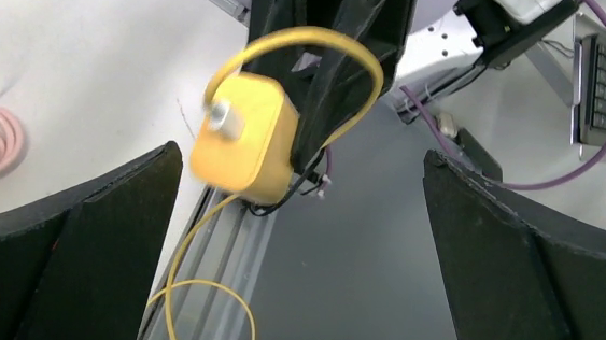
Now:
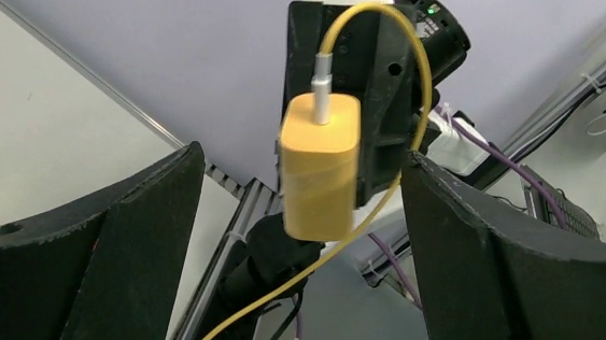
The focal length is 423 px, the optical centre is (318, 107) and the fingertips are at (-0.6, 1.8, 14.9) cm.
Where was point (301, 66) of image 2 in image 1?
out of view
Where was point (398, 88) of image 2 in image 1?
[379, 13]
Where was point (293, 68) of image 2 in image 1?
out of view
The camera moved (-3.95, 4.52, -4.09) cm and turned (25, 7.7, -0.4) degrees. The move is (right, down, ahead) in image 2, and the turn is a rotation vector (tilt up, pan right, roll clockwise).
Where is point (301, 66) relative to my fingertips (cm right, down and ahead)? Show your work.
Match in image 1: out of view, so can't triangulate
Depth ~ 22.6 cm
Right of the camera = (x - centre x) * depth / focal length = (301 - 318) * 22.6 / 423 = -0.9 cm
Down from the camera = (y - centre y) * depth / focal length = (66 - 107) * 22.6 / 423 = -2.2 cm
Offset = (right, down, depth) - fingertips = (-0.9, -2.2, 22.6) - (-0.6, 1.8, 14.9) = (-0.3, -4.0, 7.7) cm
Between the fingers? no
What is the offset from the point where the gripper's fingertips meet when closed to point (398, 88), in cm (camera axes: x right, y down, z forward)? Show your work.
Match in image 1: (379, 13)
Lens distortion: small
Without the rotation = (379, 13) rotated by (-25, -7.7, 0.4) degrees = (321, 201)
Parallax in y = 201 - 88 = 113 px
Pixels from centre = 201 - 107 = 94 px
Depth = (focal length * move down - pixels from centre * move ahead) / parallax = (423 * 4.52 - 94 * (-4.09)) / 113 = (1911.96 - (-384.46)) / 113 = 2296.42 / 113 = 20.3 cm
Right of the camera = (x - centre x) * depth / focal length = (398 - 318) * 20.3 / 423 = 3.8 cm
Down from the camera = (y - centre y) * depth / focal length = (88 - 107) * 20.3 / 423 = -0.9 cm
Offset = (right, down, depth) - fingertips = (3.8, -0.9, 20.3) - (-0.6, 1.8, 14.9) = (4.4, -2.7, 5.4) cm
Between the fingers? no
